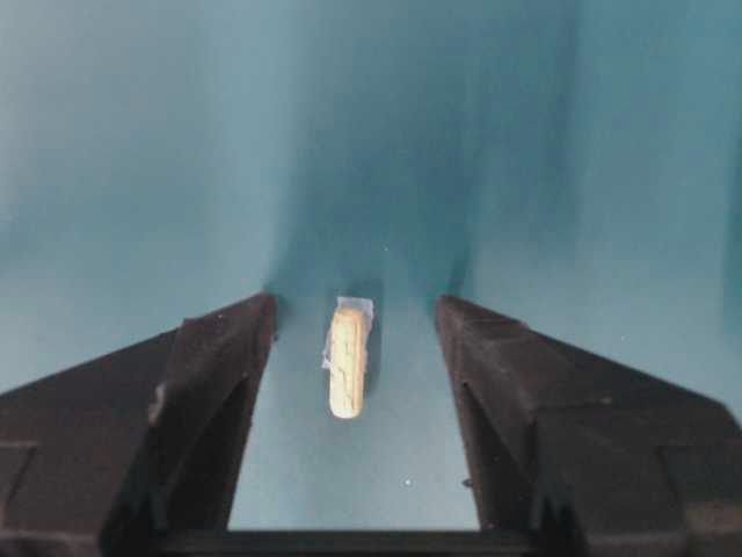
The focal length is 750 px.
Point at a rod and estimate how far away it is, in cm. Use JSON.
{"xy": [349, 361], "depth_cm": 18.3}
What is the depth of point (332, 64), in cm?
17.2
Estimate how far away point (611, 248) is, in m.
0.18
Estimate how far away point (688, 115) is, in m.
0.17
